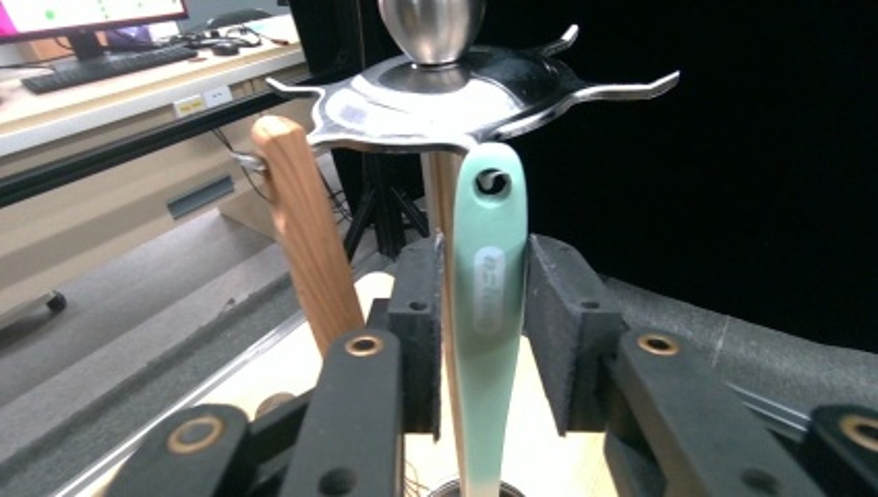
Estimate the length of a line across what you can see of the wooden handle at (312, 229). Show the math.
True size ≈ 1.6 cm
Edge pixels: (280, 240), (333, 223)
Size in the image = sqrt((333 - 280)^2 + (240 - 223)^2) = 56 px
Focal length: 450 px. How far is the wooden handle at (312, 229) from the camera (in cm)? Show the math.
Depth = focal length * true size / size in the image = 450 * 1.6 / 56 = 12.9 cm
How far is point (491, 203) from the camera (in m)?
0.10
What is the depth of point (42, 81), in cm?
114.8
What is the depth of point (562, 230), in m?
1.34
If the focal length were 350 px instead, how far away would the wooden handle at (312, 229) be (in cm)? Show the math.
Depth = focal length * true size / size in the image = 350 * 1.6 / 56 = 10.0 cm
